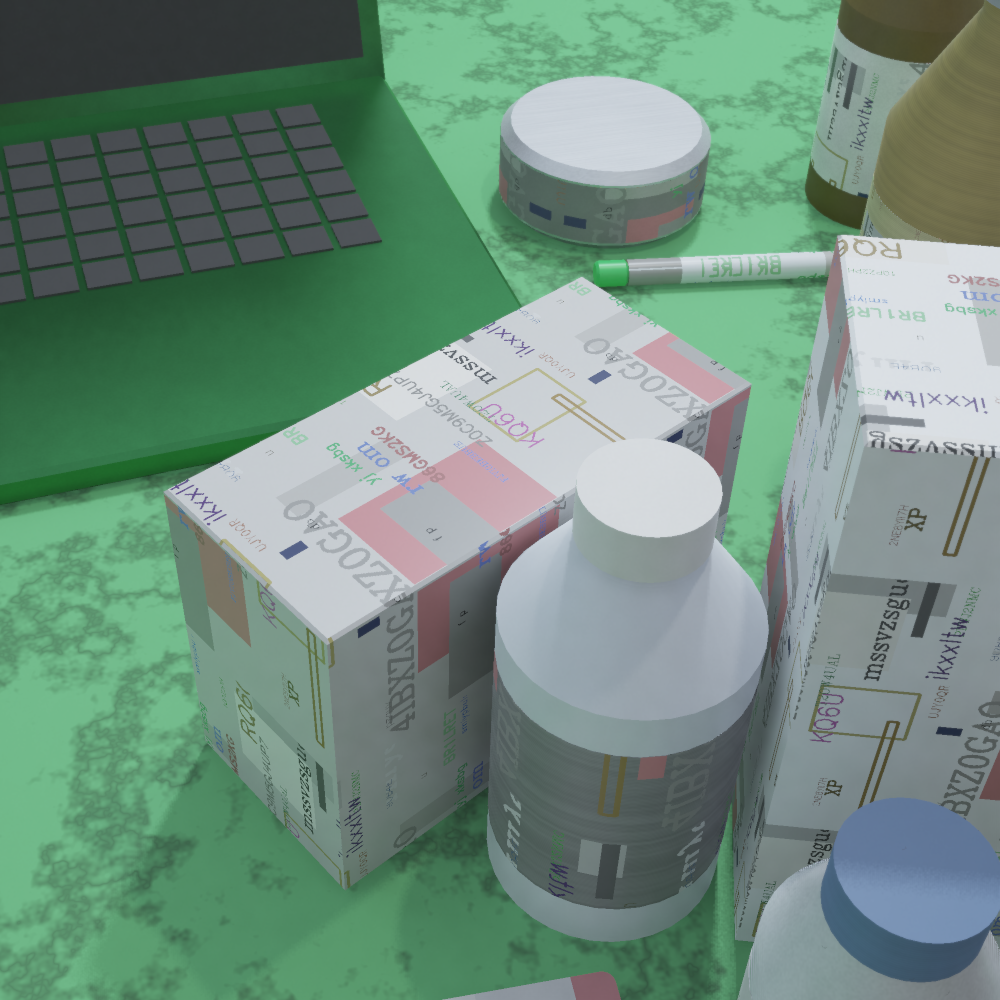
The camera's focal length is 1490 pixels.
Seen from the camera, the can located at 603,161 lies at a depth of 57.5 cm.
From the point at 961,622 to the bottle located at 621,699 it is 7.0 cm.
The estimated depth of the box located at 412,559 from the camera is 33.0 cm.
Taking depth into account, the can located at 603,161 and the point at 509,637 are 30.2 cm apart.
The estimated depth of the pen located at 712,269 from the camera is 57.1 cm.
